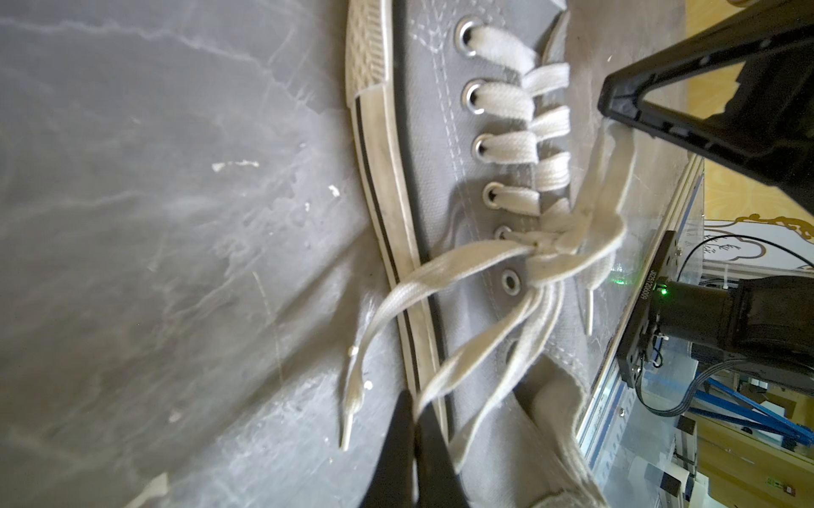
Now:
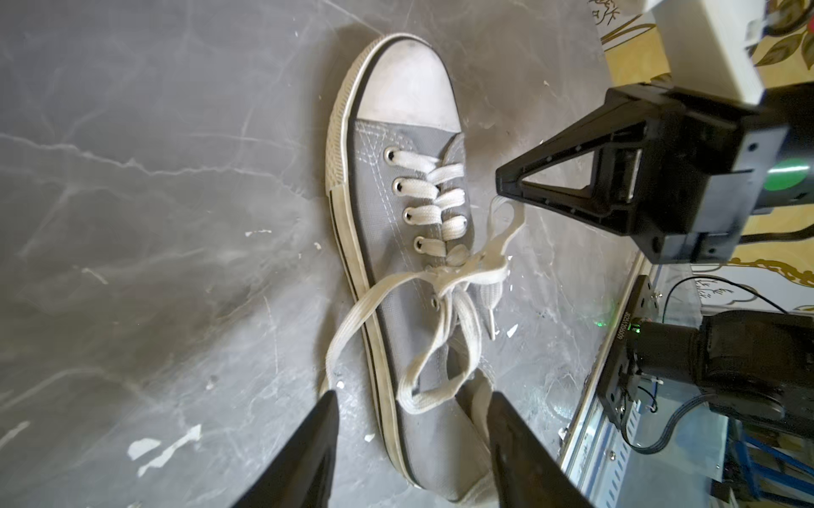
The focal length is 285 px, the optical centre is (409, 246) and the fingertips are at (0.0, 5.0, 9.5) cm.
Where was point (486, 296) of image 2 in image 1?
[589, 273]
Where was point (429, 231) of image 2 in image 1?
[515, 175]
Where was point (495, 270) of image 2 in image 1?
[614, 239]
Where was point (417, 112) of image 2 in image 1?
out of view
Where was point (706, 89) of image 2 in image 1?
out of view
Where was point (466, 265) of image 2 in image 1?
[573, 231]
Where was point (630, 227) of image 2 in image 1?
[791, 173]
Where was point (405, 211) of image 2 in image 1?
[477, 140]
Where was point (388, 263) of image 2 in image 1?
[447, 223]
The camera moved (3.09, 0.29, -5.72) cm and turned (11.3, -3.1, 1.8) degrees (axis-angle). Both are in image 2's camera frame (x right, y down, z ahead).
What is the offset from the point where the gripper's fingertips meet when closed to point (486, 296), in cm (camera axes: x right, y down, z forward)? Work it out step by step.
Match in image 1: (589, 273)
Lens distortion: small
Corrected for the turn = (589, 273) rotated by (-11.3, 3.1, -1.8) degrees = (621, 327)
Shift in x = 621 - 486 = 135 px
Pixels from centre = 621 - 409 = 212 px
Depth = (focal length · move right - pixels from centre · move ahead) / shift = (285 · 3.09 - 212 · (-5.72)) / 135 = (880.65 - (-1212.64)) / 135 = 2093.29 / 135 = 15.5 cm
Right of the camera ≈ 4.2 cm
Down from the camera ≈ 2.5 cm
From the fingertips = (right, down, depth) - fingertips = (4.2, 2.5, 15.5) - (0.0, 5.0, 9.5) = (4.2, -2.5, 6.0) cm
Would the fingertips close on that exact spot? no
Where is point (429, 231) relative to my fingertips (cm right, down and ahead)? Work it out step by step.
Match in image 1: (515, 175)
Lens distortion: small
Corrected for the turn = (515, 175) rotated by (-11.3, 3.1, -1.8) degrees = (528, 228)
Shift in x = 528 - 429 = 99 px
Pixels from centre = 528 - 409 = 119 px
Depth = (focal length · move right - pixels from centre · move ahead) / shift = (285 · 3.09 - 119 · (-5.72)) / 99 = (880.65 - (-680.68)) / 99 = 1561.33 / 99 = 15.8 cm
Right of the camera = (x - centre x) · depth / focal length = (429 - 409) · 15.8 / 285 = 1.1 cm
Down from the camera = (y - centre y) · depth / focal length = (231 - 246) · 15.8 / 285 = -0.8 cm
From the fingertips = (right, down, depth) - fingertips = (1.1, -0.8, 15.8) - (0.0, 5.0, 9.5) = (1.1, -5.8, 6.3) cm
Would the fingertips close on that exact spot? no
